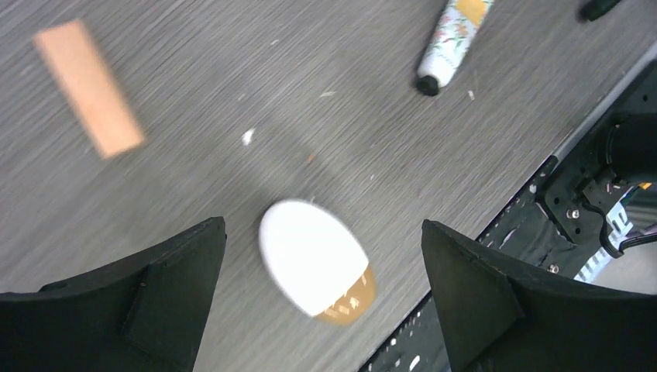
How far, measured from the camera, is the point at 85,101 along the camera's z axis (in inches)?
7.50

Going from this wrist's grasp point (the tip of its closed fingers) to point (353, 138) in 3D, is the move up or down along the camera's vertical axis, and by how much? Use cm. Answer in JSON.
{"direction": "up", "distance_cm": 5.5}

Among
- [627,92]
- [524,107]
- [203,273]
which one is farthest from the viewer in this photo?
[627,92]

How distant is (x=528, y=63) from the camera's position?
290 millimetres

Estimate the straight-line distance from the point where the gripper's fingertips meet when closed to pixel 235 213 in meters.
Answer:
0.103

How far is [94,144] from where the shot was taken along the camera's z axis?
206mm

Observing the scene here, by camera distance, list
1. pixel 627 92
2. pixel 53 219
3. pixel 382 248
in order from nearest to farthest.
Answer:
1. pixel 53 219
2. pixel 382 248
3. pixel 627 92

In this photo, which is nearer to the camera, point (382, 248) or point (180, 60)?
point (180, 60)

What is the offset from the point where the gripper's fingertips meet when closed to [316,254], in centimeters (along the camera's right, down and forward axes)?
(-0.6, 2.7, 7.8)

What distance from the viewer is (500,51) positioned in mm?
281

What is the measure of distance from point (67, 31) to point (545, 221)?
38.5 cm

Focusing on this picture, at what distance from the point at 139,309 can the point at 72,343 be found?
22mm

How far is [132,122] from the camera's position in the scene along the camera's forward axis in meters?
0.199

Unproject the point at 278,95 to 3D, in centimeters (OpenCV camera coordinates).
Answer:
(-3.5, -6.5, 23.4)

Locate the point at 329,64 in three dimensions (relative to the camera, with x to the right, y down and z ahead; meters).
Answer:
(0.001, -0.089, 0.242)

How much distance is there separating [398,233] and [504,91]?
0.504 ft

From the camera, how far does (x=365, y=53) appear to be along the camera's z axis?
24.9 cm

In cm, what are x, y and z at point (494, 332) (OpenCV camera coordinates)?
(4.3, 3.8, 8.6)

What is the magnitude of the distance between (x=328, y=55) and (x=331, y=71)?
0.038 feet

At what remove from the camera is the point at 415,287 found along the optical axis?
10.87 inches

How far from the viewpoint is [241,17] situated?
22.3 centimetres

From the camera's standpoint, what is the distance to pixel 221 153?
0.227 meters

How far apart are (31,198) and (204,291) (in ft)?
0.506

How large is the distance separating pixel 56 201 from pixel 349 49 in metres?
0.216

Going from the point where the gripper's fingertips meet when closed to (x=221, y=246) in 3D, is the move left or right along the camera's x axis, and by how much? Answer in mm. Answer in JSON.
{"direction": "left", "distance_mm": 45}

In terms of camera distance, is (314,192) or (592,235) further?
(592,235)

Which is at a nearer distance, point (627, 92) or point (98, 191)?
point (98, 191)
